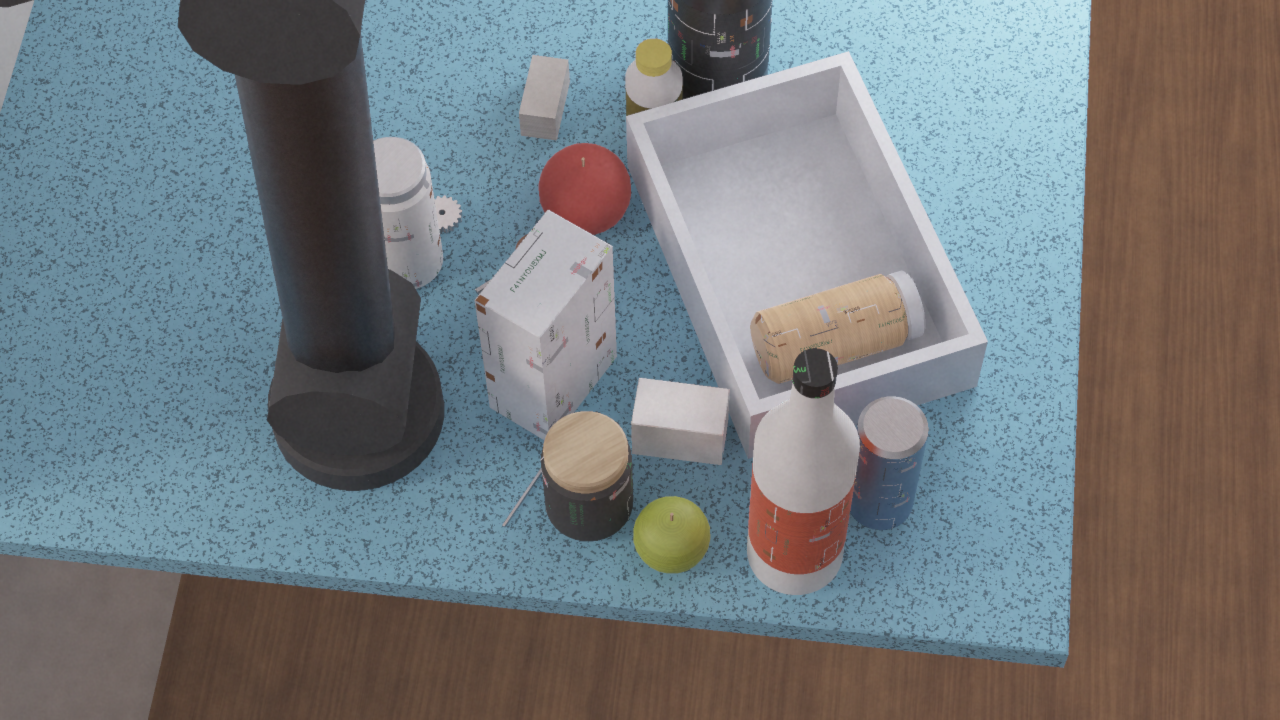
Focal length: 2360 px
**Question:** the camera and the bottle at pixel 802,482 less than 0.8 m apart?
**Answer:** No.

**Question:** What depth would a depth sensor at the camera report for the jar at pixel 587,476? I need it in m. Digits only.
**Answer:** 1.79

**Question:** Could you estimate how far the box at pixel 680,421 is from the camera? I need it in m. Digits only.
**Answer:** 1.86

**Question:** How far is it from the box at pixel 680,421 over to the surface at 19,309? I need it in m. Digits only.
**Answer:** 0.57

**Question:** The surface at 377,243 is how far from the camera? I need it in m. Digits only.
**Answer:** 1.67

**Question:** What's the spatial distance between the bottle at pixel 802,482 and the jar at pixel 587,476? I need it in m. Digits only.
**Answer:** 0.19

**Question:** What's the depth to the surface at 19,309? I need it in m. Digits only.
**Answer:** 1.98

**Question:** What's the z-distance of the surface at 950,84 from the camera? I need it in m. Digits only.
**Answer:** 2.08

